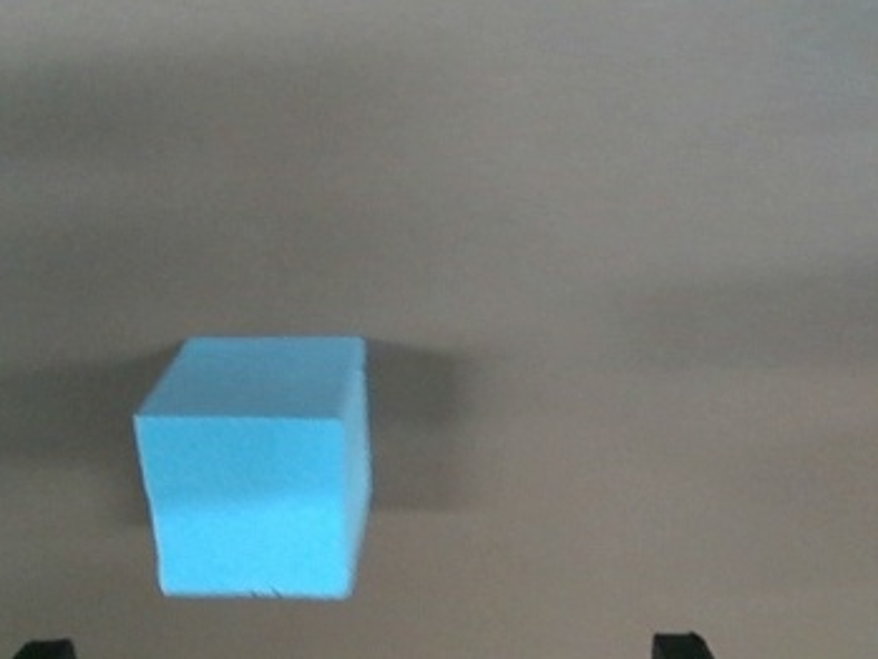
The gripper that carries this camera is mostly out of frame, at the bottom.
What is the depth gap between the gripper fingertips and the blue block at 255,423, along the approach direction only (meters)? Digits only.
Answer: 0.101
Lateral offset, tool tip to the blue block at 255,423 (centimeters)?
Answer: 3.6 left
